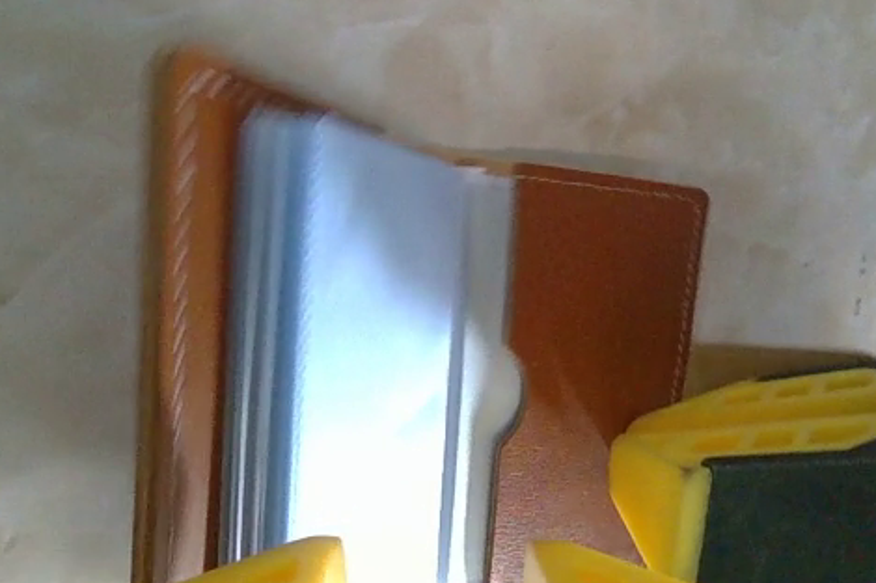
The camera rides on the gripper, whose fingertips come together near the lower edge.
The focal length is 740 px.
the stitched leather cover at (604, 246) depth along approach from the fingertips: 9.8 centimeters
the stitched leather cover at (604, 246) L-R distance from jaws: right 4.1 centimeters
